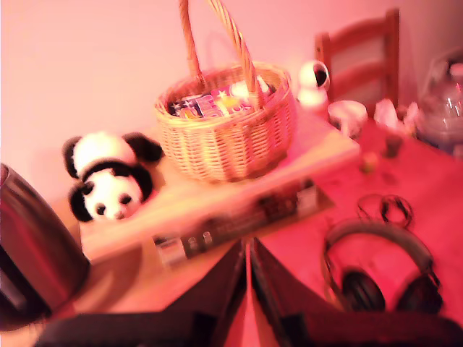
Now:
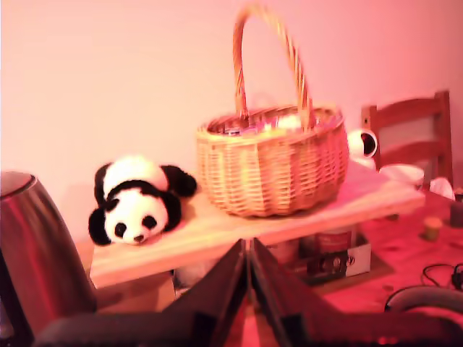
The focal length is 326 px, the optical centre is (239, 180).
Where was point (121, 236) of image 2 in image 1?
[102, 214]
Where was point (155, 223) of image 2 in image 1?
[130, 199]
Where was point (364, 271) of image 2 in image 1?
[311, 206]
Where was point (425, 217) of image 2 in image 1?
[364, 152]
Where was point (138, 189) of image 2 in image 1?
[110, 172]
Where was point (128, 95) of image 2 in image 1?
[74, 54]
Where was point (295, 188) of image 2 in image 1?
[250, 157]
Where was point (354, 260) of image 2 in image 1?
[302, 200]
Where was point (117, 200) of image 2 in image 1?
[93, 184]
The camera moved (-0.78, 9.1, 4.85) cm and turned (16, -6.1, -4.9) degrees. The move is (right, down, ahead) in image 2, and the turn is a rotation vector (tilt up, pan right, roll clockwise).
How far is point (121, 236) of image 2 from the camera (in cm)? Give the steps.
Match in image 1: (102, 214)
Lens distortion: small
Without the rotation = (102, 214) rotated by (-16, 6.1, 4.9) degrees = (128, 297)
Shift in y = 297 - 236 = 61 px
Pixels from centre = 297 - 180 = 117 px
Depth = (focal length × move down - pixels from centre × move ahead) / shift = (326 × 9.1 - 117 × 4.85) / 61 = (2966.6 - 567.45) / 61 = 2399.15 / 61 = 39.3 cm
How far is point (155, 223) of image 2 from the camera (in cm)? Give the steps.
Match in image 1: (130, 199)
Lens distortion: small
Without the rotation = (130, 199) rotated by (-16, 6.1, 4.9) degrees = (158, 284)
Shift in y = 284 - 223 = 61 px
Pixels from centre = 284 - 180 = 104 px
Depth = (focal length × move down - pixels from centre × move ahead) / shift = (326 × 9.1 - 104 × 4.85) / 61 = (2966.6 - 504.4) / 61 = 2462.2 / 61 = 40.4 cm
